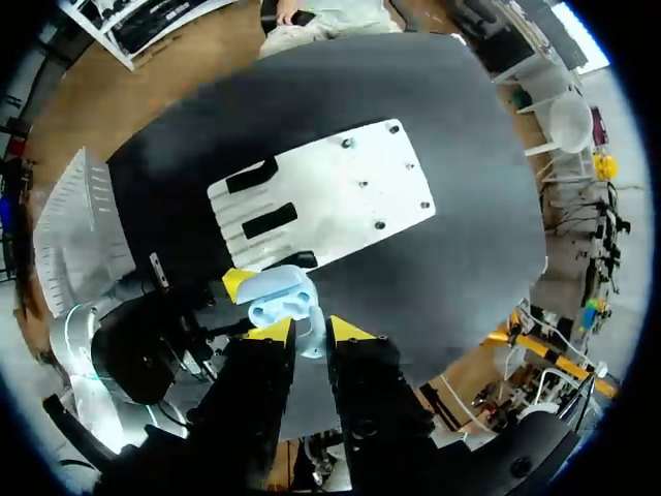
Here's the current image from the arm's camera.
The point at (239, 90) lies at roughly 10.4 in from the camera.
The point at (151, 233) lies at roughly 10.5 in from the camera.
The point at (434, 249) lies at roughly 12.2 in from the camera.
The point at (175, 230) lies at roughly 10.7 in from the camera.
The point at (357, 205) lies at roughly 11.3 in from the camera.
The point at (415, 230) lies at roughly 12.0 in from the camera.
